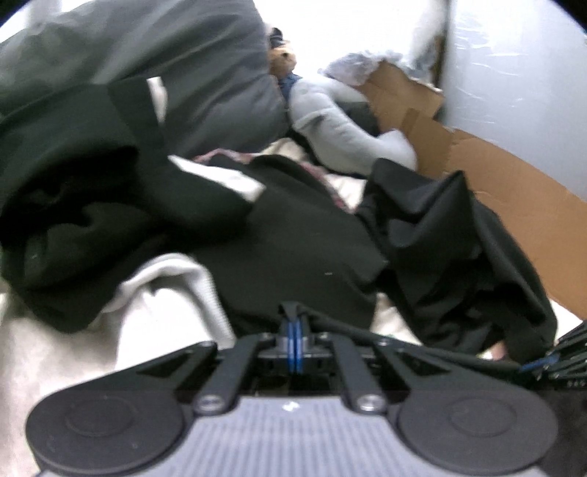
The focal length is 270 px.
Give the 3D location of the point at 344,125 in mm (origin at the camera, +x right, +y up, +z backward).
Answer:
(88, 203, -401)

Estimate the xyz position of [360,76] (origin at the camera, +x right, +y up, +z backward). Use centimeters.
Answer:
(16.5, 40.6, -52.1)

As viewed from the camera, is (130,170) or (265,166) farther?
(265,166)

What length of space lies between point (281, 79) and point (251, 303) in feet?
1.683

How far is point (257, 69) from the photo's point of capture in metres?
0.398

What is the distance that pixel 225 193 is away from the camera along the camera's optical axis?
0.185 metres

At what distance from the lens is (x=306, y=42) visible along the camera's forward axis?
0.543 meters

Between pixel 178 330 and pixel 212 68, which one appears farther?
pixel 212 68

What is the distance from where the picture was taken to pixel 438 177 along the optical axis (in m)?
0.538

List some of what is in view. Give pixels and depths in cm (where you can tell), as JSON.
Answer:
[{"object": "white hoodie", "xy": [165, 286], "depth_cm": 16.5}, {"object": "pale grey plush", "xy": [341, 121], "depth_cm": 40.0}, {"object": "dark band", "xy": [421, 348]}, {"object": "grey pillow", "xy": [183, 73], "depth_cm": 29.8}, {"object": "black garment", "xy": [290, 308]}]

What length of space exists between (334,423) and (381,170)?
1.159 ft

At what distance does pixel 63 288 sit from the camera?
124mm

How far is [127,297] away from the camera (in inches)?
5.81

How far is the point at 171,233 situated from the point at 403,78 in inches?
23.39

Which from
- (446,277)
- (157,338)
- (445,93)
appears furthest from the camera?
(445,93)

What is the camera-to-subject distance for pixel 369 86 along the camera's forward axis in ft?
1.773

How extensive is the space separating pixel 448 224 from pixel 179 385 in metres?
0.283

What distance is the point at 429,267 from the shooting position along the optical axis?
26.4cm
